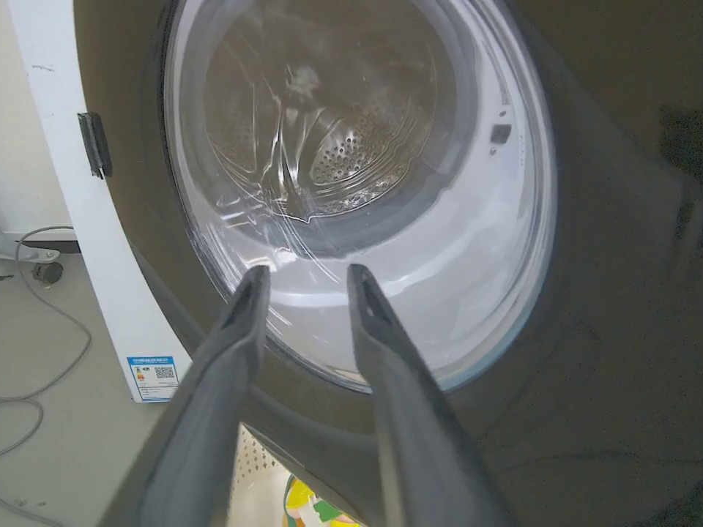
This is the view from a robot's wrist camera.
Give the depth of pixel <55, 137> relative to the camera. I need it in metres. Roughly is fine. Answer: It's about 0.33 metres away.
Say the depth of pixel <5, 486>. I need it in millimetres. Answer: About 459 millimetres.
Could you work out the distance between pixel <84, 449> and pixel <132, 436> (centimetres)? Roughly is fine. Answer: 7 centimetres or so.
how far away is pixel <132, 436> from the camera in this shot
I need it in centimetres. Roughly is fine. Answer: Around 55 centimetres.
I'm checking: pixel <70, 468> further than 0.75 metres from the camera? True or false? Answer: False
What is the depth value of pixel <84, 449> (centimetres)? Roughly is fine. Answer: Pixel <84, 449> sits about 52 centimetres away.
